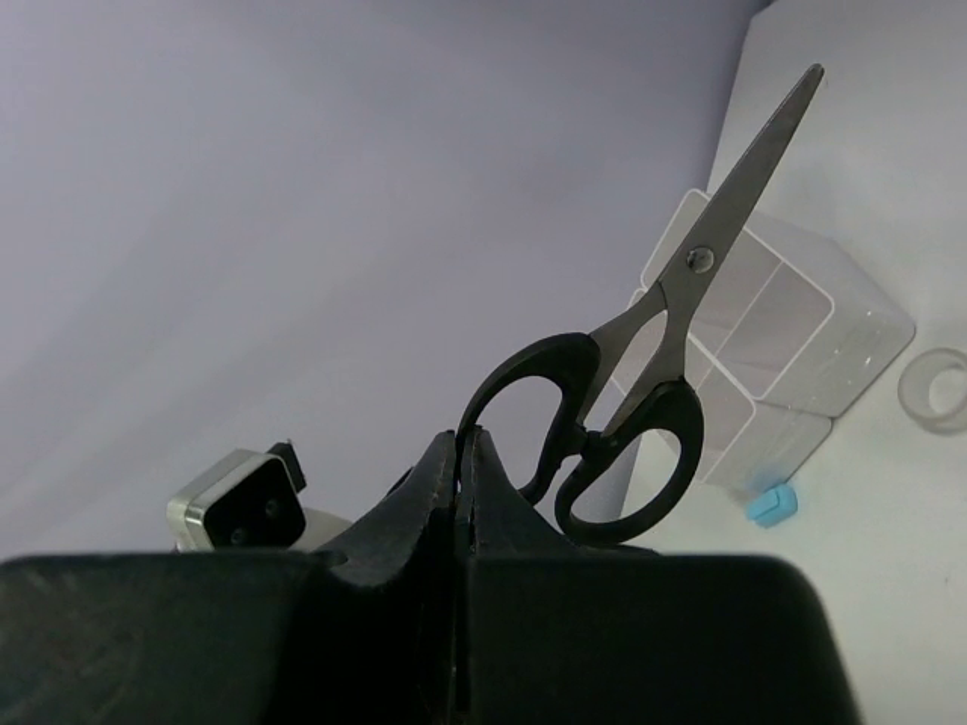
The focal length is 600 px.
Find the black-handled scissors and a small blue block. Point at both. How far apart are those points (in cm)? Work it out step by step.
Black-handled scissors: pixel (691, 275), depth ≈ 12.9 cm
Small blue block: pixel (771, 503), depth ≈ 48.3 cm
Offset in the image plane ≈ 22.9 cm
Depth offset = 48.3 - 12.9 = 35.4 cm
Straight-line distance = sqrt(offset in the image plane^2 + depth offset^2) = sqrt(22.9^2 + 35.4^2) = 42.2 cm
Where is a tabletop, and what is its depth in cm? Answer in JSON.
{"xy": [907, 573], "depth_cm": 37.3}
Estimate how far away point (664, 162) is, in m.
0.752
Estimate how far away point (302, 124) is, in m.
0.682
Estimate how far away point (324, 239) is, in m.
0.701
